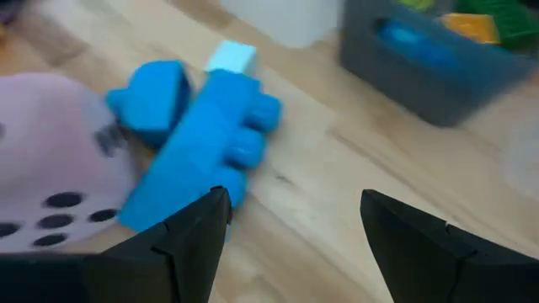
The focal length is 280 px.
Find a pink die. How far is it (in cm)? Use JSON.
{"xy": [50, 168], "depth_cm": 13.0}
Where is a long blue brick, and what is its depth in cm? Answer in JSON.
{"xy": [202, 160], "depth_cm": 17.8}
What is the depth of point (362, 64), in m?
0.227
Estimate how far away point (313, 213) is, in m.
0.192
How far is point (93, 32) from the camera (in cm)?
27.8
